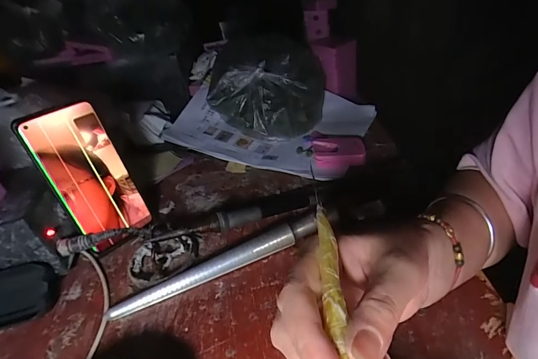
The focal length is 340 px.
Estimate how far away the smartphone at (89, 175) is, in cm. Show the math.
Edges: (48, 110), (116, 229)
Physical size parallel to the image plane ≈ 14.4 cm
Apparent size = √((116 - 48)² + (229 - 110)²) = 137 px
Distance = focal length · physical size / apparent size = 340 · 14.4 / 137 = 35.7 cm
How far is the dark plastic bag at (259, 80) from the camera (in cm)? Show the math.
Edges: (209, 86), (325, 86)
Physical size parallel to the image plane ≈ 18.2 cm
Apparent size = 325 - 209 = 116 px
Distance = focal length · physical size / apparent size = 340 · 18.2 / 116 = 53.3 cm
